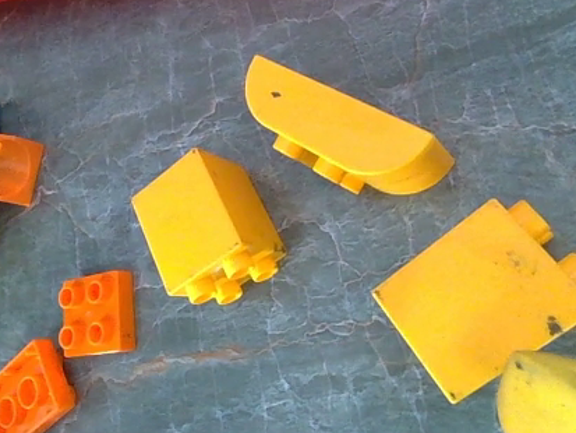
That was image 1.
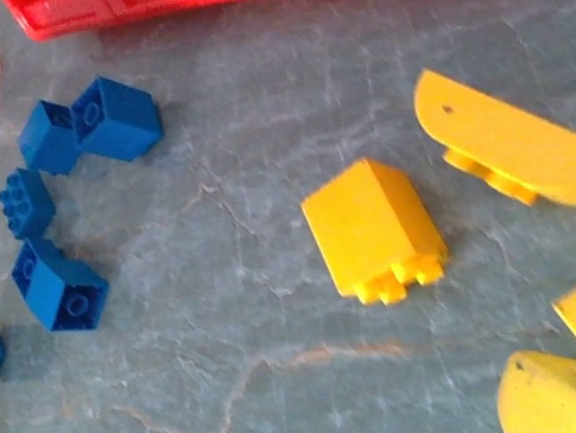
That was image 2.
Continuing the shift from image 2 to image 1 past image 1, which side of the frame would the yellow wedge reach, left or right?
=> left
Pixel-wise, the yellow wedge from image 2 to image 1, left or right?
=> left
